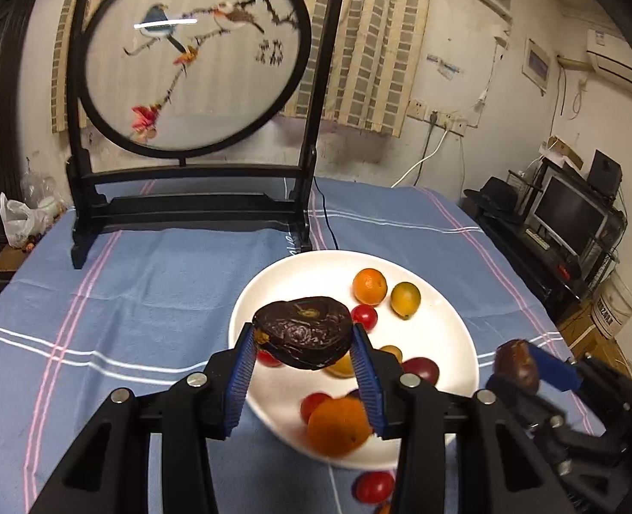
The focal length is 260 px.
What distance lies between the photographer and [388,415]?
0.065m

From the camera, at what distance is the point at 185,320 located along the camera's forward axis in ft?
0.810

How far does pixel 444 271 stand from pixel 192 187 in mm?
486

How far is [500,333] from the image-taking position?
31.0 cm

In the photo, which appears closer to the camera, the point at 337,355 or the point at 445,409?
the point at 445,409

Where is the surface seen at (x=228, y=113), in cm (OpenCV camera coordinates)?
(-10.8, -18.2, 28.4)

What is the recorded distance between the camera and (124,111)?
227 millimetres

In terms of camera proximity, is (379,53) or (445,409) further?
(379,53)

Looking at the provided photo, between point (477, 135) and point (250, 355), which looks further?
point (477, 135)

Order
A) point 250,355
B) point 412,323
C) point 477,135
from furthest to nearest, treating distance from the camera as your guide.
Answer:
point 477,135 > point 412,323 > point 250,355

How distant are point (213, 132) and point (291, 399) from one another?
315 millimetres

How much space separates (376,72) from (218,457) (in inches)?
40.74

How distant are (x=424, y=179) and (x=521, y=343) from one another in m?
1.188

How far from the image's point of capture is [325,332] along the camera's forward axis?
4.24 inches

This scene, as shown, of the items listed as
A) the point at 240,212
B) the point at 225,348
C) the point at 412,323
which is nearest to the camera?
the point at 225,348

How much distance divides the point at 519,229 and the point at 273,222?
109.8cm

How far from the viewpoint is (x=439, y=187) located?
1.182m

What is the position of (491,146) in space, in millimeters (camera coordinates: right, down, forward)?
(937, -589, 1079)

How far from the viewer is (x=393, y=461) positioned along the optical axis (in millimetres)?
142

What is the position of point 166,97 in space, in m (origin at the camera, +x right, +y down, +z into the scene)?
(-0.179, -0.198, 0.241)

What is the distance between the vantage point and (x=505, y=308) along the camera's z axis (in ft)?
1.161

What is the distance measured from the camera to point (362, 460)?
144 millimetres

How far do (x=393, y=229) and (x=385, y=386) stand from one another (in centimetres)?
44.0
